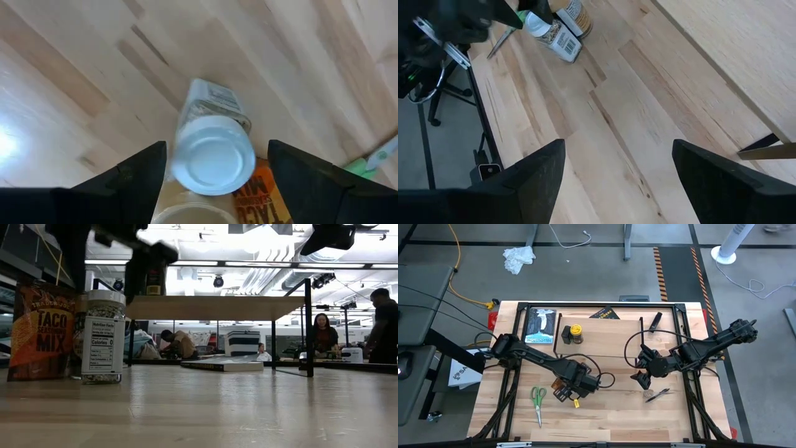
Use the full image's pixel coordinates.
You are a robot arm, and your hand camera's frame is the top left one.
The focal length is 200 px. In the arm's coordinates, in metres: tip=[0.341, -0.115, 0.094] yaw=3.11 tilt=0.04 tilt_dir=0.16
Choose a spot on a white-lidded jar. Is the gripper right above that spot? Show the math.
White-lidded jar: at (211, 155)
Spot straight below the gripper: (219, 148)
Offset right in the picture ~ -0.004 m
Offset up in the picture ~ 0.001 m
Picture right, in the arm's axes = (cos(yaw), sin(yaw)) = (cos(3.11), sin(3.11)) = (-1.000, 0.032)
Picture up, in the arm's axes = (-sin(yaw), cos(yaw)) = (-0.032, -1.000)
Move = offset right * picture right + offset up * picture up = -0.004 * (-1.000, 0.032) + 0.001 * (-0.032, -1.000) = (0.004, -0.001) m
Target = tip + move = (0.341, -0.115) + (0.004, -0.001) = (0.345, -0.116) m
Length of the move = sqrt(0.004**2 + (-0.001)**2) = 0.004 m
Lined up (within 0.02 m)? 0.004 < 0.02, so yes
